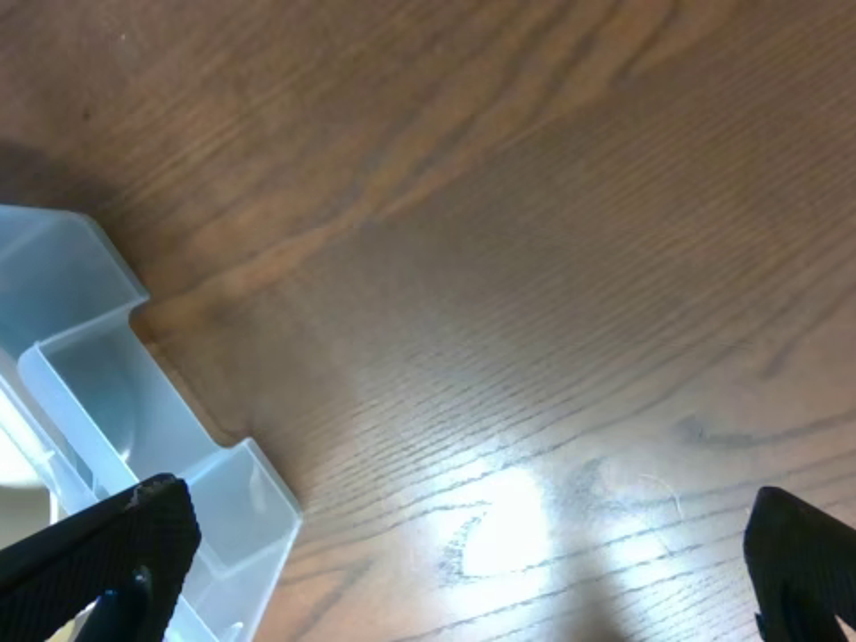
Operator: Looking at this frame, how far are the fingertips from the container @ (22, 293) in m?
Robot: The container sits 0.283 metres from the gripper's fingertips.
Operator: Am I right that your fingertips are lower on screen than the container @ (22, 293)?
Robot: Yes.
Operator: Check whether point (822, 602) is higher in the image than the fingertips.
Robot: No.
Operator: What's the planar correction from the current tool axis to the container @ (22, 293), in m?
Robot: The gripper should go 0.213 metres left and 0.033 metres down.
